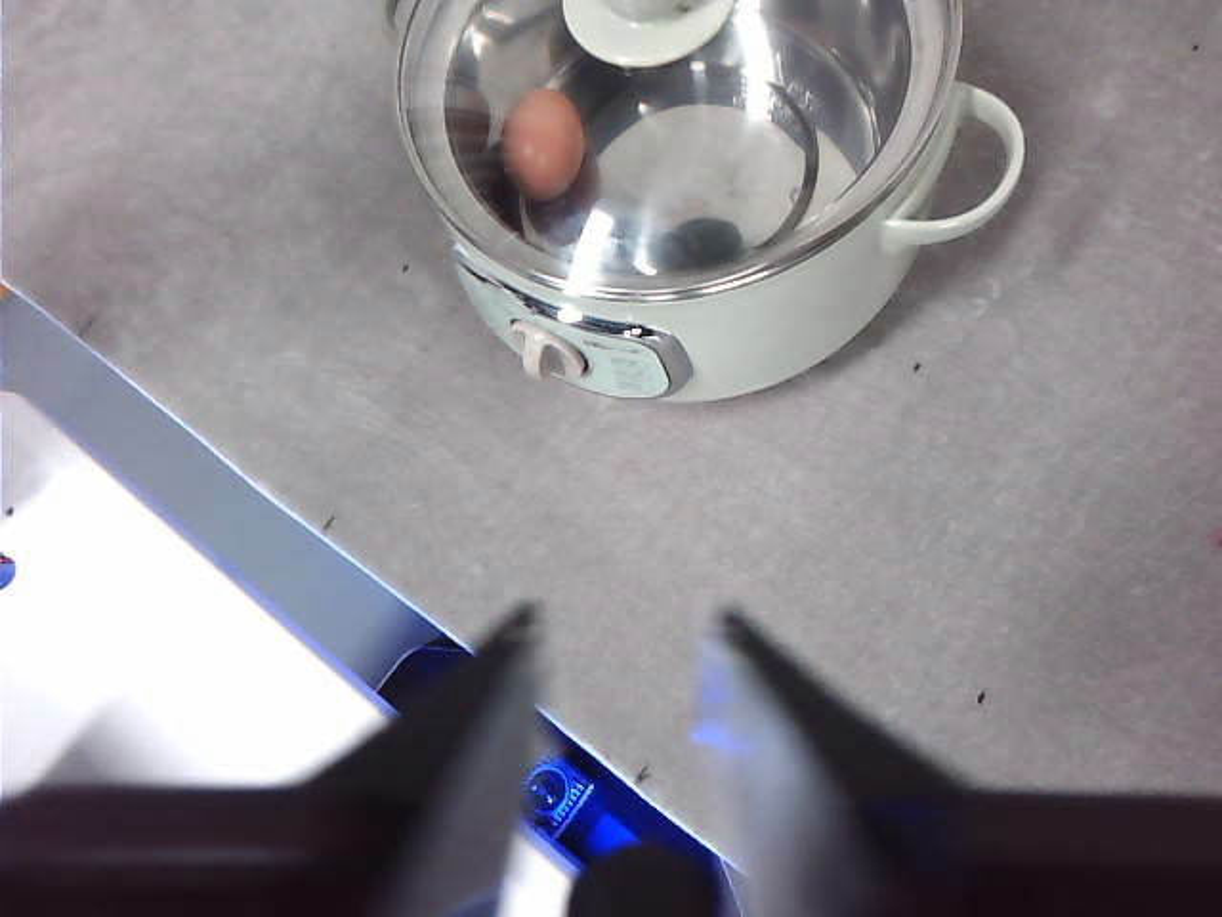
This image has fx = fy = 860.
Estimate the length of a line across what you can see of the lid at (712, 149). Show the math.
Real size ≈ 21.5 cm
Opposite edges: (409, 149), (921, 149)
Apparent size = 921 - 409 = 512 px
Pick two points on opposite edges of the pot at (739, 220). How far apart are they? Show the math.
Real size ≈ 23.3 cm
Opposite edges: (432, 200), (1005, 200)
Apparent size = 1005 - 432 = 573 px
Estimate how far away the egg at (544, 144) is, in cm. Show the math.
Real size ≈ 4.5 cm
Opposite edges: (503, 144), (585, 144)
Apparent size = 585 - 503 = 82 px
Depth = focal length · real size / apparent size = 860 · 4.5 / 82 = 47.2 cm
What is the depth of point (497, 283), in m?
0.370
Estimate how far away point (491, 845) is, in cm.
9.3
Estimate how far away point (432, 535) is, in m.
0.471
